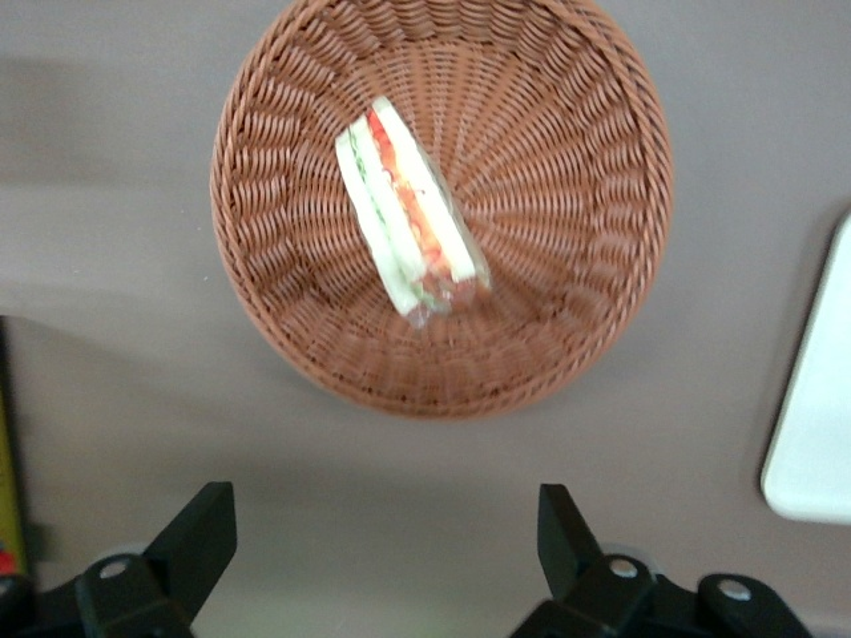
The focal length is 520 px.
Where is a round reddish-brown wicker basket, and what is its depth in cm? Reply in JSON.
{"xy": [527, 96], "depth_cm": 34.1}
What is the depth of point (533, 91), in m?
0.34
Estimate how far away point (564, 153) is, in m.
0.35
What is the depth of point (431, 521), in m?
0.46
